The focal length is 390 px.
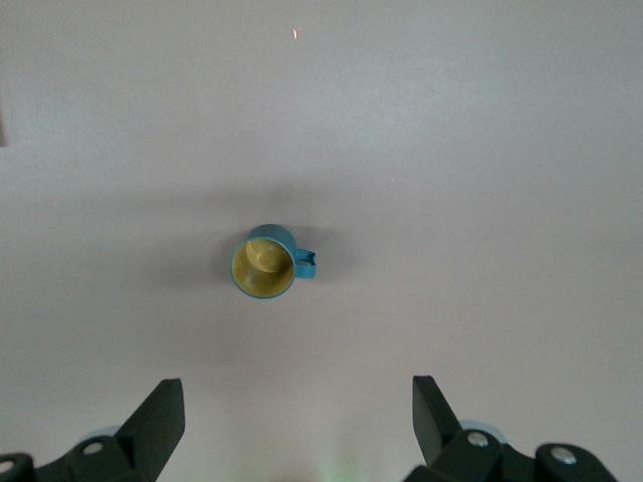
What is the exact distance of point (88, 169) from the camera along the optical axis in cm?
53.7

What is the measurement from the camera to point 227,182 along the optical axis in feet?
1.782

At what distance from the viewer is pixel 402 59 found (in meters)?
0.505

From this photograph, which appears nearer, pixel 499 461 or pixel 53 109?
pixel 499 461

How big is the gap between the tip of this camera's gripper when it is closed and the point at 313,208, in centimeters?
40.4

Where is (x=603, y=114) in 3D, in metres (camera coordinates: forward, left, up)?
(0.523, -0.380, 0.174)

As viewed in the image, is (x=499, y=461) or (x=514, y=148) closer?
(x=499, y=461)

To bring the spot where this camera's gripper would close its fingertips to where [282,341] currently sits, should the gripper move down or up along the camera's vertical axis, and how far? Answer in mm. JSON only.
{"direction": "down", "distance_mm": 95}

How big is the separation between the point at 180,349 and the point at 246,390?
123mm

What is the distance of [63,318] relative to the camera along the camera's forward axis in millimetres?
591

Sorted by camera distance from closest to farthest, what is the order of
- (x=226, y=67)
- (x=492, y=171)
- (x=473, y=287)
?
(x=226, y=67), (x=492, y=171), (x=473, y=287)

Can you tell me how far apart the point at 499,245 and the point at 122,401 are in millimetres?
642

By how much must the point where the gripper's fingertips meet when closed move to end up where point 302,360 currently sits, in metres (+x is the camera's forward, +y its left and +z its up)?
(0.449, 0.022, -0.127)

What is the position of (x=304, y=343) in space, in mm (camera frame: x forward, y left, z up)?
(605, 30, -158)

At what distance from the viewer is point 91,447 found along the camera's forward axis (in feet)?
0.340

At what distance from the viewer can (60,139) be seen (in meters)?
0.526

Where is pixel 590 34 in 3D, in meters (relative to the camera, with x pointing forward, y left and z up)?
(0.498, -0.344, 0.269)

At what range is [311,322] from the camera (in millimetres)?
597

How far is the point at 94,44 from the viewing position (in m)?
0.498

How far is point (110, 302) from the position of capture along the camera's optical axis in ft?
1.920

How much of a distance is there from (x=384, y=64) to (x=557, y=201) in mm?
312

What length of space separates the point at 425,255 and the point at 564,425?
0.390 m

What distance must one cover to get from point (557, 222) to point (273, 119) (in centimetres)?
42.9

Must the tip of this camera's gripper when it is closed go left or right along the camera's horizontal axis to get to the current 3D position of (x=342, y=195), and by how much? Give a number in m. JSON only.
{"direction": "right", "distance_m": 0.036}

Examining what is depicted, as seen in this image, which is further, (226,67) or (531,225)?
(531,225)

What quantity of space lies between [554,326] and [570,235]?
146 millimetres

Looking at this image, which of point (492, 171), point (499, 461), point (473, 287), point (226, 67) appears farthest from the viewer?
point (473, 287)
